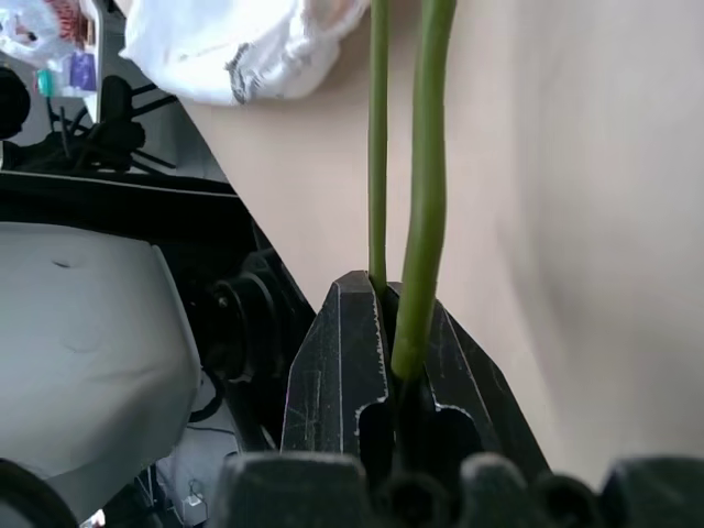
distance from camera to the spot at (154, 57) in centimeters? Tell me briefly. The camera is 30.0 centimeters from the spot at (154, 57).
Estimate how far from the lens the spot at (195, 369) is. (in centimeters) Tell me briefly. 27.8 centimeters from the camera.
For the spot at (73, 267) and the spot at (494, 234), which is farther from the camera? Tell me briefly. The more distant is the spot at (73, 267).
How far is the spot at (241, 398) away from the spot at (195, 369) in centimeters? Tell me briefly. Best guess: 7.5 centimeters.
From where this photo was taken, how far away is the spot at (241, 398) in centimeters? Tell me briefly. Estimated at 34.1 centimeters.
